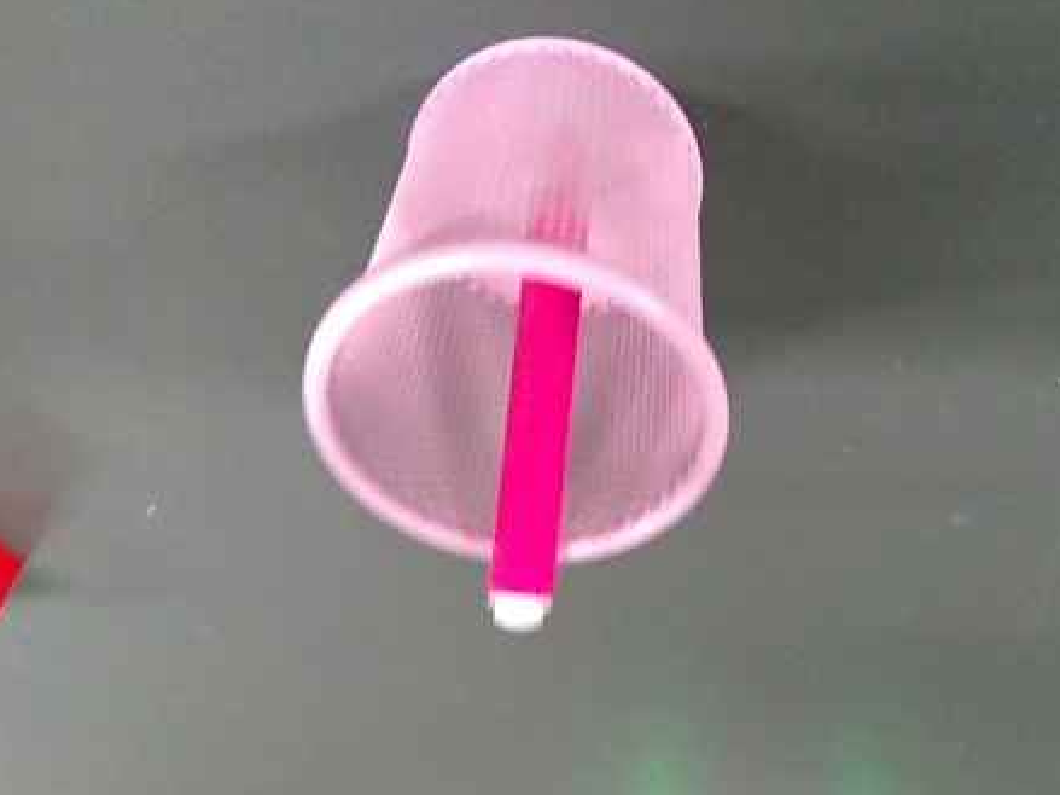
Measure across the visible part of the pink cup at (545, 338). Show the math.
Actual size ~ 12.8 cm
Endpoints: (446, 550), (664, 87)
Apparent size = sqrt((664 - 446)**2 + (550 - 87)**2) = 512 px
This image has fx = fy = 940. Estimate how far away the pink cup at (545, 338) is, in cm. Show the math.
Distance = focal length * actual size / apparent size = 940 * 12.8 / 512 = 23.5 cm
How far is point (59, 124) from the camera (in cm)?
25.5
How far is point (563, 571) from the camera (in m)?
0.400
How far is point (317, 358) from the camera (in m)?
0.187
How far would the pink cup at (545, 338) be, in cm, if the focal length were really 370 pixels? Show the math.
Distance = focal length * actual size / apparent size = 370 * 12.8 / 512 = 9.2 cm
